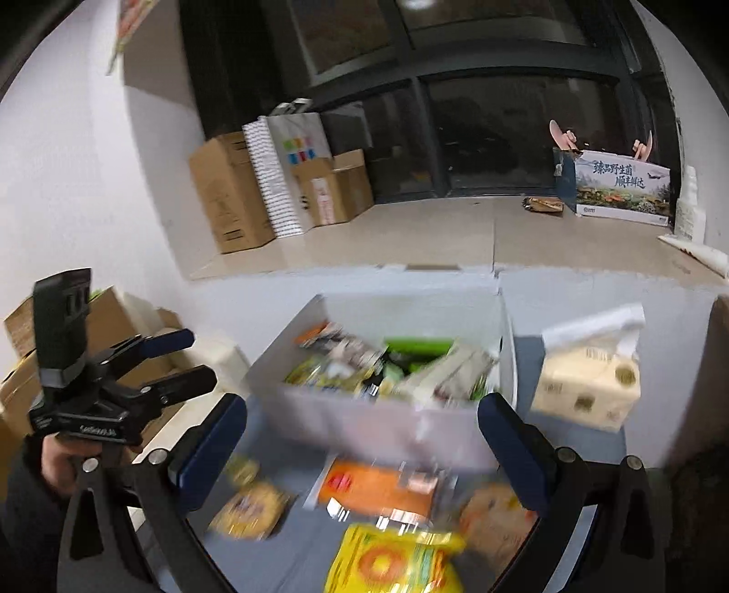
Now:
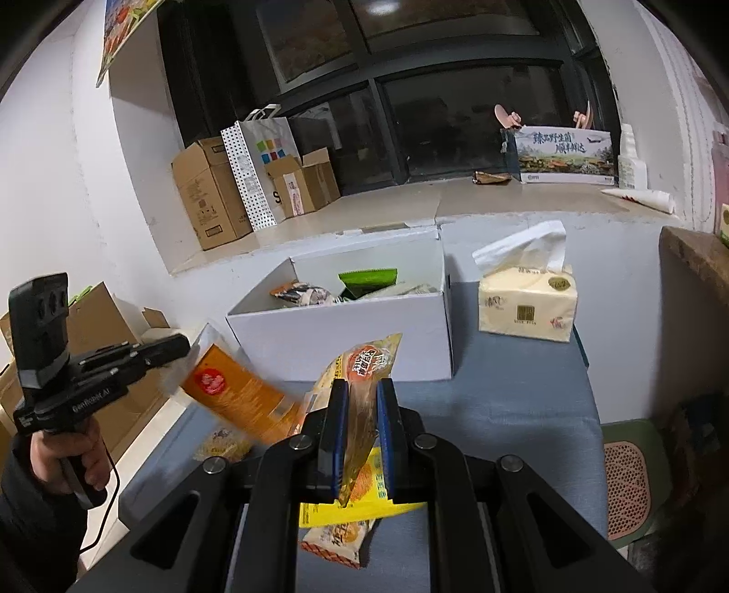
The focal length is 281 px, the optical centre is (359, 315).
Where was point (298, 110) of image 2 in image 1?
[330, 106]
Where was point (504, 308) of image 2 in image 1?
[563, 395]
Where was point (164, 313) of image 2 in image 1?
[179, 315]
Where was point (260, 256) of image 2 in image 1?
[286, 279]
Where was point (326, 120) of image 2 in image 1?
[359, 117]
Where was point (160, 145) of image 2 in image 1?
[177, 139]
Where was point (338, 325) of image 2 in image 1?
[384, 420]
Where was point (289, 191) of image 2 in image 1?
[318, 198]
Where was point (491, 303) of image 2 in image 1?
[551, 389]
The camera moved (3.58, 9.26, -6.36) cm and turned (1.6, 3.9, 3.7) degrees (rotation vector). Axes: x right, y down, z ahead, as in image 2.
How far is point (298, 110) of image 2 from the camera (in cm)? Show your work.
In image 1: (330, 106)
Lens distortion: too large to triangulate
Depth ≈ 88.8 cm
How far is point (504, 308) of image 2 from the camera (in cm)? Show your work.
In image 1: (563, 395)
Lens distortion: too large to triangulate
Depth ≈ 32.5 cm
